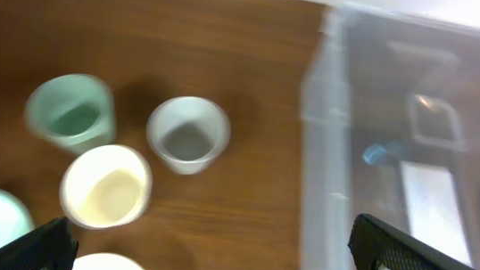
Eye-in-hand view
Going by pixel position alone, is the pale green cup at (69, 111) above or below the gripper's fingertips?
Above
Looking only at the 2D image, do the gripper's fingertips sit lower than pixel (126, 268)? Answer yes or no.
No
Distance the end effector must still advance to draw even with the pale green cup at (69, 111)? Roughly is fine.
0.26 meters
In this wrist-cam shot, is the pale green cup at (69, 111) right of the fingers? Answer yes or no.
No
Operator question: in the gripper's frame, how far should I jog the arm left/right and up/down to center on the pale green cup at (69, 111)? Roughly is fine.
Left by 0.18 meters and down by 0.07 meters
